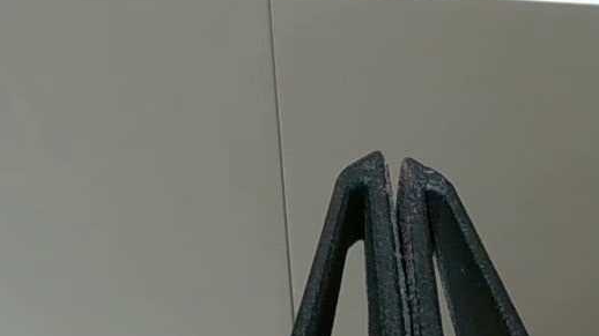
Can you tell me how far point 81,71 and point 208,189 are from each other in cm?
7.8

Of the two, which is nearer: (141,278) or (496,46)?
(496,46)

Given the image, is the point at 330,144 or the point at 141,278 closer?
the point at 330,144

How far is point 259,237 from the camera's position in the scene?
0.369 metres

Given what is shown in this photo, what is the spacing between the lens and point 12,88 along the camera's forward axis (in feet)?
1.069

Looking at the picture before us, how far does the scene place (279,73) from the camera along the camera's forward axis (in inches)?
11.80

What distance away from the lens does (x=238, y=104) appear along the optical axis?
314 millimetres

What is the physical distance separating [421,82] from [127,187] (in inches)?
5.93

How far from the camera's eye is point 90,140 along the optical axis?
340mm

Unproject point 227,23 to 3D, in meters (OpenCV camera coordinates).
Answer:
(-0.027, -0.054, 0.289)

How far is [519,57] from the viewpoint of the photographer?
27.9 cm

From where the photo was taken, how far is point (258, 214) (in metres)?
0.357

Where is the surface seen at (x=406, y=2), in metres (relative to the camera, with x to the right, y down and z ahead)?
(0.039, -0.059, 0.272)

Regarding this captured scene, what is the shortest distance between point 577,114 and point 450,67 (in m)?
0.055

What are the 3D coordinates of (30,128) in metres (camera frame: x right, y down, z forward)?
(-0.119, -0.017, 0.340)

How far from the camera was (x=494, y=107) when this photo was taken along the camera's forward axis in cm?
29.5

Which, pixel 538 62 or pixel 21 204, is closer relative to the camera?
pixel 538 62

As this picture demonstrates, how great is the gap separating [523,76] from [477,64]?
19 mm

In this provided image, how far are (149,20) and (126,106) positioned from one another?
46 mm

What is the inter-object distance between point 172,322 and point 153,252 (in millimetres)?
61

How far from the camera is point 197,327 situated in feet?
1.415
